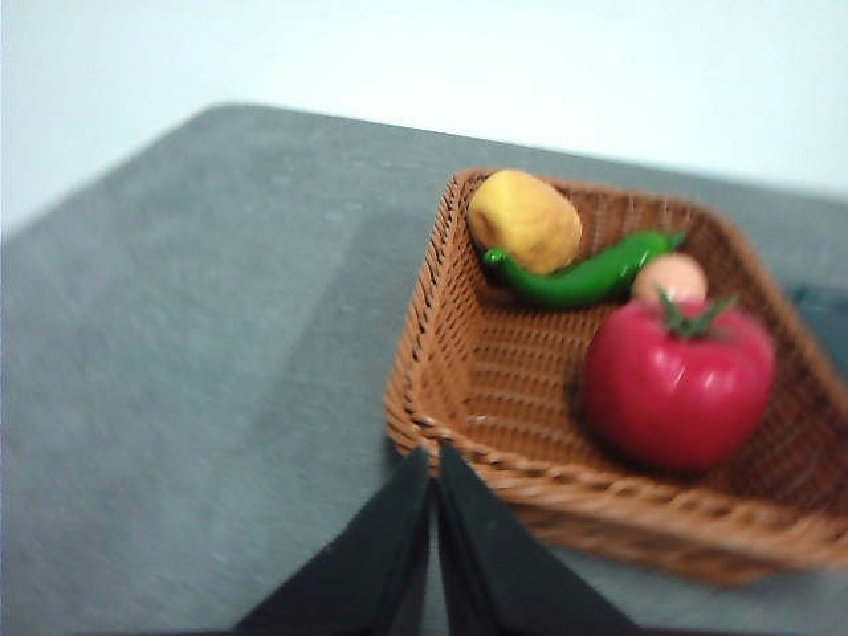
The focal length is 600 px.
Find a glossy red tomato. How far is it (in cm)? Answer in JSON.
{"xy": [677, 383], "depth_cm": 24.3}
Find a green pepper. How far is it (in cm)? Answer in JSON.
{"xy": [590, 273], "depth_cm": 38.3}
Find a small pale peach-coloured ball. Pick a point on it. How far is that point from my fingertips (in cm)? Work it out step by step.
Where the fingertips would meet: at (438, 463), depth ≈ 12.3 cm
Small pale peach-coloured ball: at (669, 276), depth ≈ 36.7 cm
Ahead = object depth - fingertip depth = 36.7 - 12.3 = 24.4 cm
Right of the fingertips ≈ 14.2 cm
Down from the fingertips ≈ -5.6 cm
Straight-line distance = sqrt(ahead^2 + right^2 + down^2) = sqrt(24.4^2 + 14.2^2 + (-5.6)^2) = 28.8 cm
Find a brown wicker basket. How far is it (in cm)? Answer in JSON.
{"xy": [459, 365], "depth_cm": 30.5}
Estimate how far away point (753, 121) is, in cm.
68.2
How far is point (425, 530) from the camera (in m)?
0.108
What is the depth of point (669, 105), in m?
0.677
